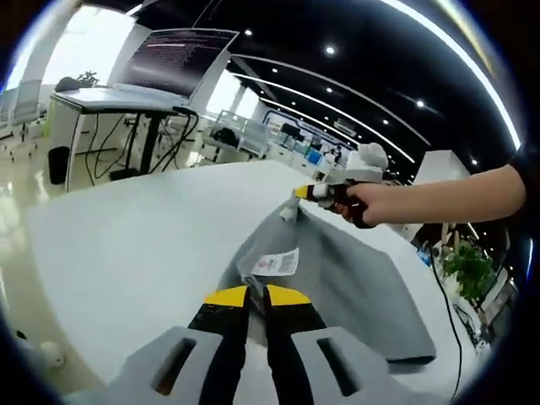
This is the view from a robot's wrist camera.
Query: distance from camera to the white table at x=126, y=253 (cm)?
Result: It's about 12.5 centimeters away.
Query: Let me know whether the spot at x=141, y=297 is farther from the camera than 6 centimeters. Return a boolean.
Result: True
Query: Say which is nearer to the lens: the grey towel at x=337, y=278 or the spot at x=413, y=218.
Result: The spot at x=413, y=218 is closest.
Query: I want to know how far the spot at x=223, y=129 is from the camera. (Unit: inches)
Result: 92.8 inches, roughly.
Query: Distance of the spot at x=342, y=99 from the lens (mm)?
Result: I'd say 3928 millimeters.
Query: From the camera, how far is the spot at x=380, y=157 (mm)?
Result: Maybe 250 millimeters.
